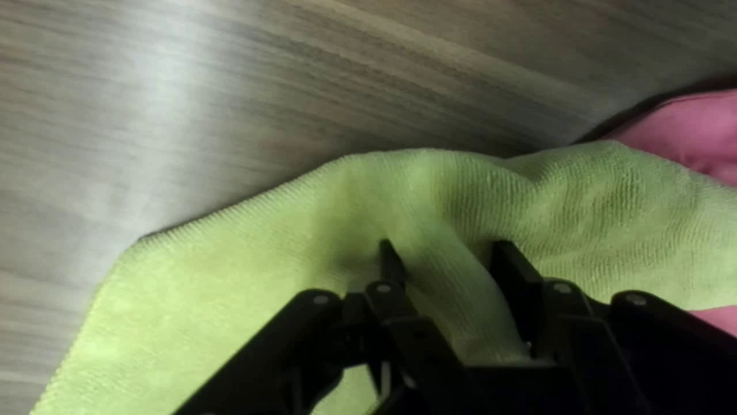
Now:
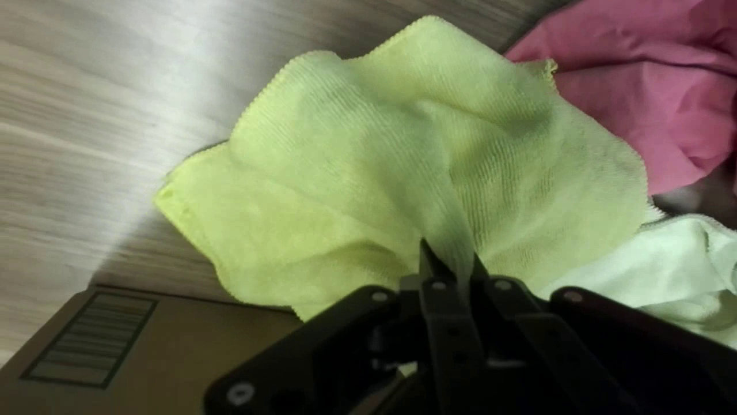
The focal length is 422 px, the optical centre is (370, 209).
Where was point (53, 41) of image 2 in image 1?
out of view
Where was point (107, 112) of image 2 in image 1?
[10, 317]
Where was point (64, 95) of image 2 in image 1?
out of view
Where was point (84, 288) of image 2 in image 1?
out of view
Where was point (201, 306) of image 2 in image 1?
out of view
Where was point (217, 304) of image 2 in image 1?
out of view
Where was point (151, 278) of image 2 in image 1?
out of view
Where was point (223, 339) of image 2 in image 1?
out of view
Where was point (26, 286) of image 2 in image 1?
out of view
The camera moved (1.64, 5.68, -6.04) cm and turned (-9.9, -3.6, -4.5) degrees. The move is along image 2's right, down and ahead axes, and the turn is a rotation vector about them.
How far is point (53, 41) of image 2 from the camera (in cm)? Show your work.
Same point in image 1: out of view, so can't triangulate
Estimated depth ≈ 22.3 cm
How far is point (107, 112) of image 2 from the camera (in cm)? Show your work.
Same point in image 1: (10, 317)
Lens distortion: small
Without the rotation = (10, 317) rotated by (9.9, 3.6, 4.5) degrees = (57, 213)
Shift in y = 213 - 112 = 101 px
Pixels from centre = 213 - 209 = 4 px
Depth = (focal length × move down - pixels from centre × move ahead) / shift = (422 × 5.68 - 4 × (-6.04)) / 101 = (2396.96 - (-24.16)) / 101 = 2421.12 / 101 = 24.0 cm
